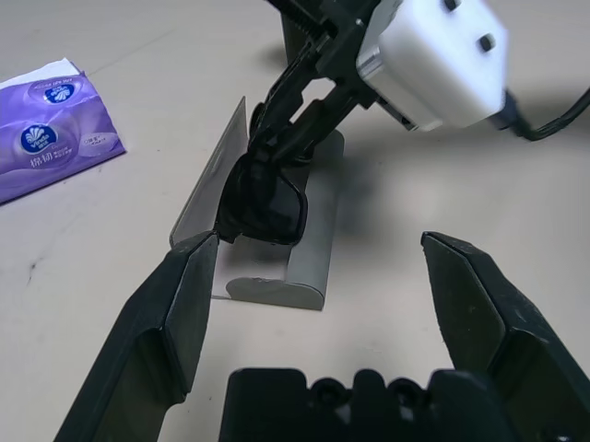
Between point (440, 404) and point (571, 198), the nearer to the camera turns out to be point (440, 404).
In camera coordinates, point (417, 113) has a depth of 5 in.
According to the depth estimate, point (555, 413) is 3 in from the camera.
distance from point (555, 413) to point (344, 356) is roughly 5 in
